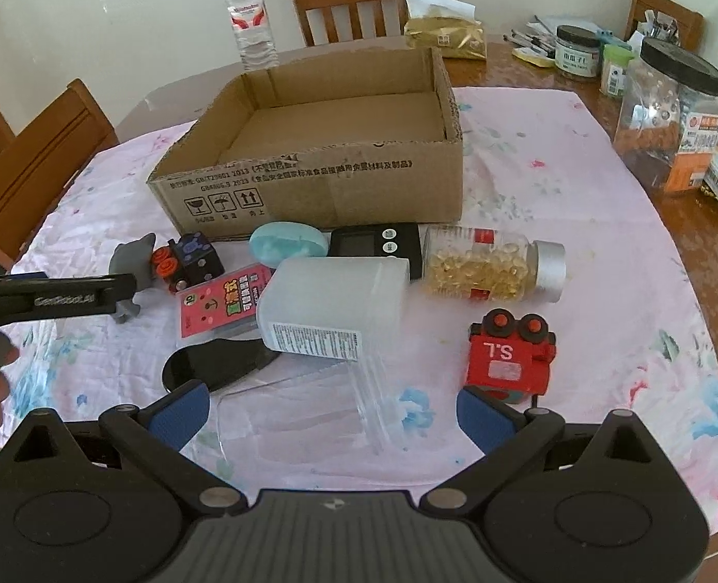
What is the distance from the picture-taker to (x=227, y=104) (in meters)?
0.396

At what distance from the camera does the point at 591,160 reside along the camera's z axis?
33.1 cm

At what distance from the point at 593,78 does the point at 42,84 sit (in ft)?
6.740

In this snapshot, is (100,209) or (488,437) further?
(100,209)

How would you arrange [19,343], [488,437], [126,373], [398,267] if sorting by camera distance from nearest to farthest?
[488,437]
[398,267]
[126,373]
[19,343]

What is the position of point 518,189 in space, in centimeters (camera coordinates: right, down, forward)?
(14.3, -9.1, 31.5)

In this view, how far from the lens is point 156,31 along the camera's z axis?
1075 mm

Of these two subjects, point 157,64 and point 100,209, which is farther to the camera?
point 157,64

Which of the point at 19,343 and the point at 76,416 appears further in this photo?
the point at 19,343

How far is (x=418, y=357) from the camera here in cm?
23.6

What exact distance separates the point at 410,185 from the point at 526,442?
0.222m

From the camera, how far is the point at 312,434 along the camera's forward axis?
21.4 centimetres

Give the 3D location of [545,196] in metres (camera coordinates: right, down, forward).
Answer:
(0.166, -0.084, 0.306)

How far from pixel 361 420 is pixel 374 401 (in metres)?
0.014

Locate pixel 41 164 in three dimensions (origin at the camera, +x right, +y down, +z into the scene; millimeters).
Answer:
(-580, -239, 497)

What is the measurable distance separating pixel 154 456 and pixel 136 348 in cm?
24.9

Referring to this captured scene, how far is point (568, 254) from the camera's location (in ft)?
0.872

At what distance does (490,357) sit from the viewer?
0.653 feet

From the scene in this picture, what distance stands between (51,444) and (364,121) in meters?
0.417

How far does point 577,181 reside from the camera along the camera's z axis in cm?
31.3

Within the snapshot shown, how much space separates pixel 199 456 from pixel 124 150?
52.4 centimetres

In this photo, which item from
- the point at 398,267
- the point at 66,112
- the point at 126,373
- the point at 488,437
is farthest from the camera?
the point at 66,112

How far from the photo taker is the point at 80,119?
22.01 inches
